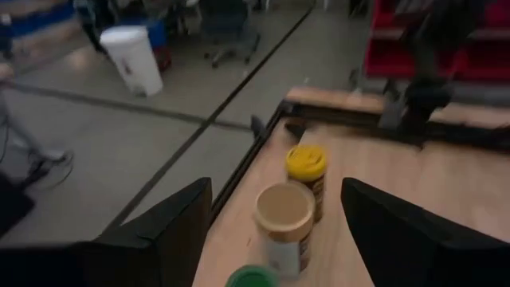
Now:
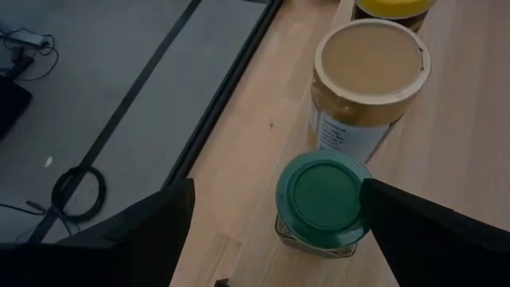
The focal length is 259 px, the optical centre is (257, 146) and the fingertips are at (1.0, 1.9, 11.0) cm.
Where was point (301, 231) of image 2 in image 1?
out of view
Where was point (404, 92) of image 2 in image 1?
[298, 223]
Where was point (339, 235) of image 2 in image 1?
out of view
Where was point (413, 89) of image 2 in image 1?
[302, 222]
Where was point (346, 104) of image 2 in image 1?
[270, 230]
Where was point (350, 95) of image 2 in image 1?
[272, 225]
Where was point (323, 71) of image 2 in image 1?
[259, 211]
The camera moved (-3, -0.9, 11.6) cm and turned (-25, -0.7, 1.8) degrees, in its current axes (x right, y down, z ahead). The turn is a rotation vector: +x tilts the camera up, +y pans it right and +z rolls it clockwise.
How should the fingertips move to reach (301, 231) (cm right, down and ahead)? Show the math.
Match in image 1: out of view, so can't triangulate
Depth ≈ 10.9 cm
Right of the camera = (x - centre x) · depth / focal length = (301 - 257) · 10.9 / 259 = 1.9 cm
Down from the camera = (y - centre y) · depth / focal length = (231 - 146) · 10.9 / 259 = 3.6 cm
Offset = (right, down, depth) - fingertips = (1.9, 3.6, 10.9) - (1.0, 1.9, 11.0) = (0.9, 1.7, -0.1) cm
Between the fingers? maybe
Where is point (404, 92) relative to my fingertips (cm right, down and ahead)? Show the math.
Match in image 1: (298, 223)
Lens distortion: small
With the camera's turn undone = (298, 223) rotated by (25, 0.7, -1.8) degrees = (301, 106)
Disparity in x = 301 - 404 = -103 px
Pixels from centre = 301 - 257 = 44 px
Depth = (focal length · move right - pixels from centre · move ahead) / disparity = (259 · (-3) - 44 · 11.6) / (-103) = (-777 - 510.4) / (-103) = -1287.4 / (-103) = 12.5 cm
Right of the camera = (x - centre x) · depth / focal length = (404 - 257) · 12.5 / 259 = 7.1 cm
Down from the camera = (y - centre y) · depth / focal length = (92 - 146) · 12.5 / 259 = -2.6 cm
Offset = (right, down, depth) - fingertips = (7.1, -2.6, 12.5) - (1.0, 1.9, 11.0) = (6.1, -4.5, 1.5) cm
Between the fingers? no
